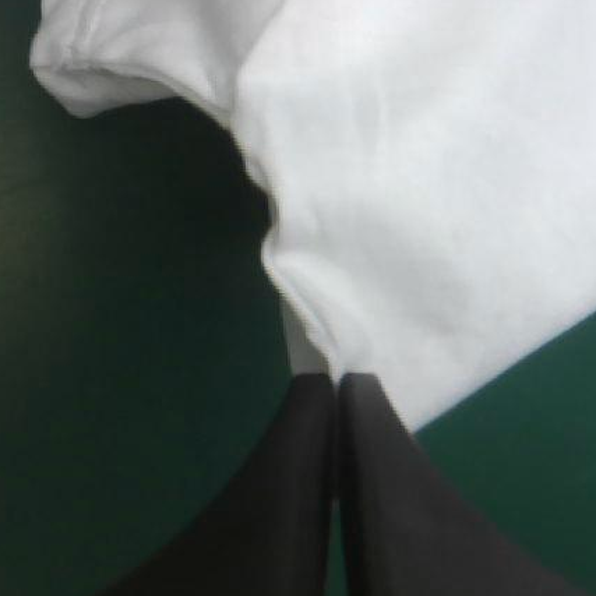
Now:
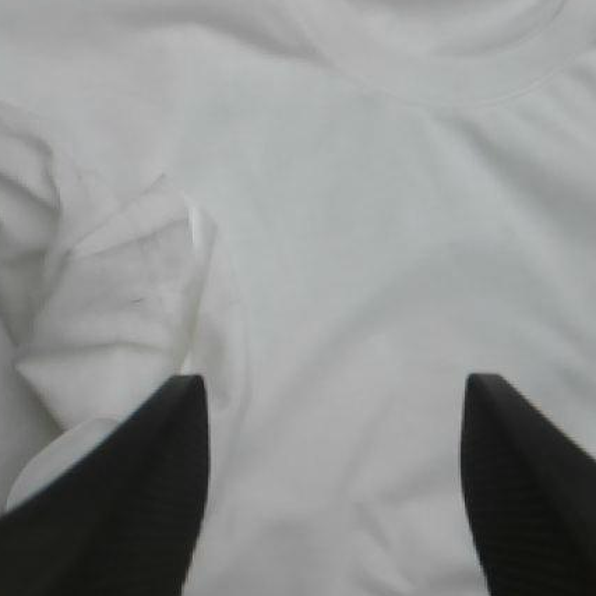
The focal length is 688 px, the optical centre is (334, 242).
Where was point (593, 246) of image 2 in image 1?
out of view
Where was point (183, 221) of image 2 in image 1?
out of view
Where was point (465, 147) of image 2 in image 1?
out of view
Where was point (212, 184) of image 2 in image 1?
out of view
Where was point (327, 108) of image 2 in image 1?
out of view
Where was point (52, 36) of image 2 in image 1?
out of view
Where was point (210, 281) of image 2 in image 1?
out of view
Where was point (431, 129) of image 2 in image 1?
out of view
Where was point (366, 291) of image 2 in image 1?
out of view
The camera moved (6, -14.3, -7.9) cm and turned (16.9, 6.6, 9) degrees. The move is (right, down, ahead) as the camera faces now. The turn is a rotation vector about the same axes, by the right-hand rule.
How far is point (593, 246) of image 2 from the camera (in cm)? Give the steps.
In image 1: out of view, so can't triangulate
Estimated depth ≈ 32.8 cm
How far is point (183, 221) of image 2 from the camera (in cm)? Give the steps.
In image 1: out of view, so can't triangulate
Estimated depth ≈ 27.8 cm
